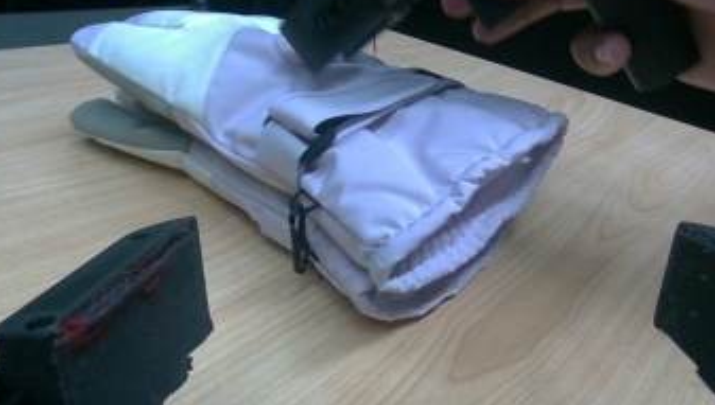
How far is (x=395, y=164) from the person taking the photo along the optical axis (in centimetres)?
16.0

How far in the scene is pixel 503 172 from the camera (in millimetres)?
176

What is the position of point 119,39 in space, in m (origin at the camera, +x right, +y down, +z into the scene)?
(-0.116, -0.080, 0.236)

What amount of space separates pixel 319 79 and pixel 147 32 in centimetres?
10.1

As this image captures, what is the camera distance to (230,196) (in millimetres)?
221

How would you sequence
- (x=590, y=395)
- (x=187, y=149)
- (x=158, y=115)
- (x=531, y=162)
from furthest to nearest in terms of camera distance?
(x=158, y=115)
(x=187, y=149)
(x=531, y=162)
(x=590, y=395)

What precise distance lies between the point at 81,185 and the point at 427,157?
0.608ft

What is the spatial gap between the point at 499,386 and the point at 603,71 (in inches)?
4.95

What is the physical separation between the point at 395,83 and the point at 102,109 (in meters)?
0.17

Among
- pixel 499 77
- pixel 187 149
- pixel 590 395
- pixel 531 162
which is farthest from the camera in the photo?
pixel 499 77

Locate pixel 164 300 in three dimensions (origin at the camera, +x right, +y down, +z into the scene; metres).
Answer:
(-0.030, 0.015, 0.074)

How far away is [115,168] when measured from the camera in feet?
0.86

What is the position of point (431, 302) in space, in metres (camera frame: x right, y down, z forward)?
(0.029, 0.039, 0.178)

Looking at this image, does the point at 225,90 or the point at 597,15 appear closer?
the point at 597,15

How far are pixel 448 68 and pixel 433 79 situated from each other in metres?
0.30

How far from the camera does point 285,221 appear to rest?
0.20 m

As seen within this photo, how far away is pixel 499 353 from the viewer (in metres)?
0.17

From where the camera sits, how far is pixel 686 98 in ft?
1.38

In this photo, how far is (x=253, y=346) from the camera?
161 mm

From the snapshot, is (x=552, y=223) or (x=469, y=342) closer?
(x=469, y=342)

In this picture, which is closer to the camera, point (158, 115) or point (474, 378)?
point (474, 378)

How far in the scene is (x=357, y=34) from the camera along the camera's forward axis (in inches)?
6.89

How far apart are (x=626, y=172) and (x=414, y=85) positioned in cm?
19.8
